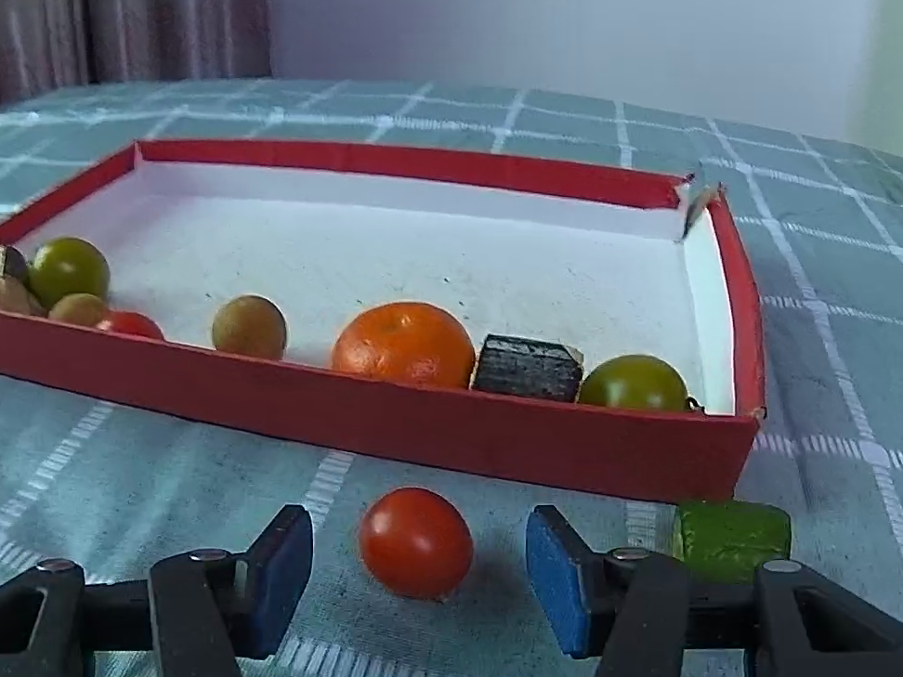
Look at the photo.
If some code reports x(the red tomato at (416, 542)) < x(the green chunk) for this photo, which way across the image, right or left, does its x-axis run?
right

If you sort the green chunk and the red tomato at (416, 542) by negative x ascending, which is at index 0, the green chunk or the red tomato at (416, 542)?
the green chunk

